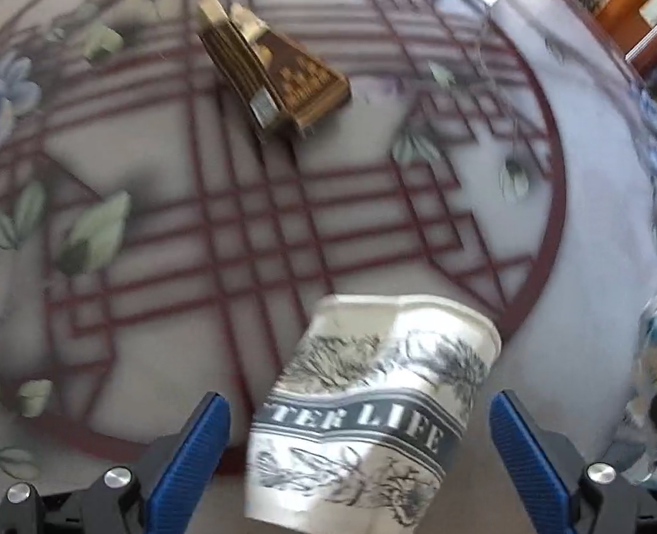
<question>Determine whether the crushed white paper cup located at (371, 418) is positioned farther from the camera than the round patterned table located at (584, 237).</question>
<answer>No</answer>
